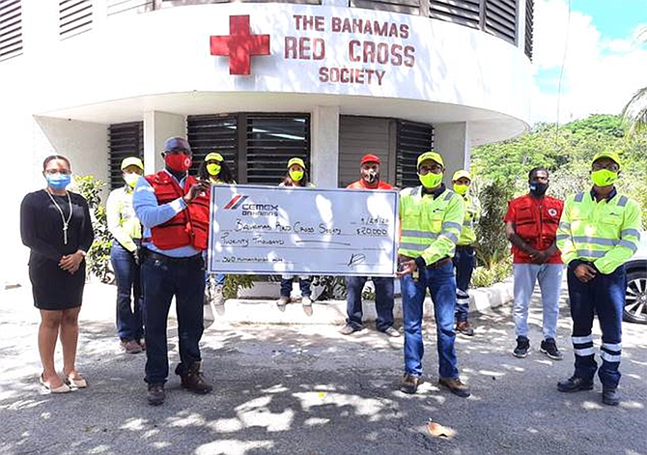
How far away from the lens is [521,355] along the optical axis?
16.9 feet

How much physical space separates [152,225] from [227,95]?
12.6 feet

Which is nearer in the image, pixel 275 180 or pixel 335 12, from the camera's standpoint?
pixel 335 12

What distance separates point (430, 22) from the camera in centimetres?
712

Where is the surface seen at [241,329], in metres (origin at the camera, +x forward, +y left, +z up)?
(6.12, 1.01, -1.27)

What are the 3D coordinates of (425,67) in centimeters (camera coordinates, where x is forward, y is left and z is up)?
(707, -146, 230)

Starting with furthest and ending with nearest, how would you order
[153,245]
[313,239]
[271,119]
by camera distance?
[271,119] → [313,239] → [153,245]

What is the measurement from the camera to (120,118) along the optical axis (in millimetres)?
9406

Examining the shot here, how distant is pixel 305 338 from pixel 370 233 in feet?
5.47

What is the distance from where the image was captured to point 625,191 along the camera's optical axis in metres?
23.0

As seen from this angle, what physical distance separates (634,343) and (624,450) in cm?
293

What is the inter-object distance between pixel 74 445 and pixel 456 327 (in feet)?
14.2

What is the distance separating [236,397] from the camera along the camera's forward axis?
4102 millimetres

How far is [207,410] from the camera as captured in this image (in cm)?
384

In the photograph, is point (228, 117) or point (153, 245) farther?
point (228, 117)

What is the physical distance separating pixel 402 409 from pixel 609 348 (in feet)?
5.95

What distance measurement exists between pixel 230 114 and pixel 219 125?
296mm

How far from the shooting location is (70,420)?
3.64 m

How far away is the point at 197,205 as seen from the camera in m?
4.21

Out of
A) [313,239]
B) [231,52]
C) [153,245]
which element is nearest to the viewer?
[153,245]

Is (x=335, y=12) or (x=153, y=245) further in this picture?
(x=335, y=12)

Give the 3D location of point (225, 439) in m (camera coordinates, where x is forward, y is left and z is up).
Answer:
(3.41, 0.68, -1.46)

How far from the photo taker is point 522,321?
5.24m
